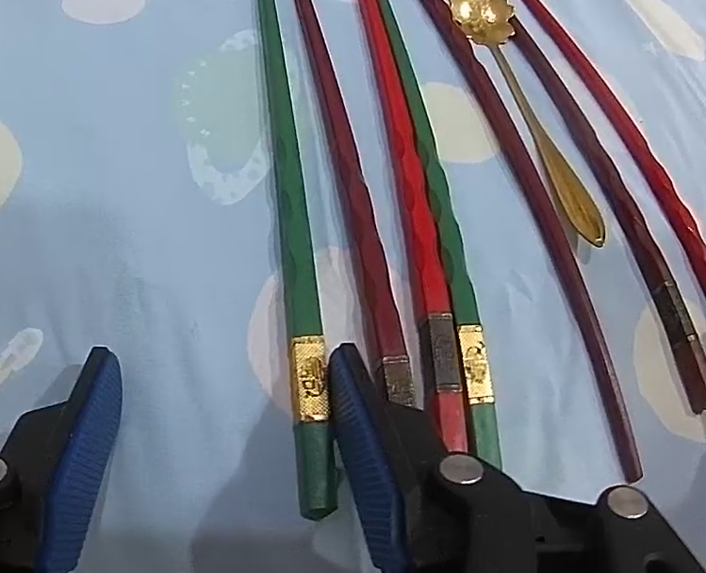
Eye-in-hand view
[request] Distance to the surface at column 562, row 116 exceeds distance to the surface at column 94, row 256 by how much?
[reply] 6.4 cm
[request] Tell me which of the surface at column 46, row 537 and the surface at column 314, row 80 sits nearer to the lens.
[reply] the surface at column 46, row 537
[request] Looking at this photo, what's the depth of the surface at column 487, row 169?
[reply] 17.4 cm
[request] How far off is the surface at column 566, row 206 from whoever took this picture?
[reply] 17.0 cm
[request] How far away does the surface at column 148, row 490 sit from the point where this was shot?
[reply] 11.0 cm
